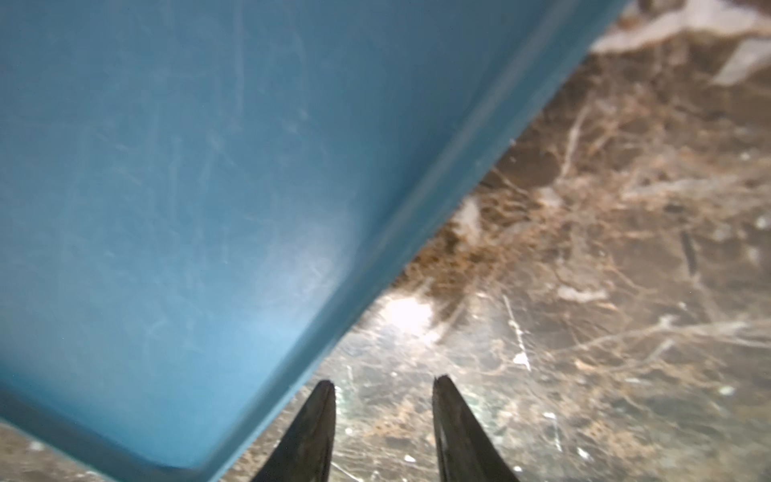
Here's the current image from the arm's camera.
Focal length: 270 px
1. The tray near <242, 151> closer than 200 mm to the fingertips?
Yep.
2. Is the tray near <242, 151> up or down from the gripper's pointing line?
Up.
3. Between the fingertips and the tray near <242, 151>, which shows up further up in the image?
The tray near <242, 151>.
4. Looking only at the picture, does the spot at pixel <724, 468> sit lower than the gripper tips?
Yep.
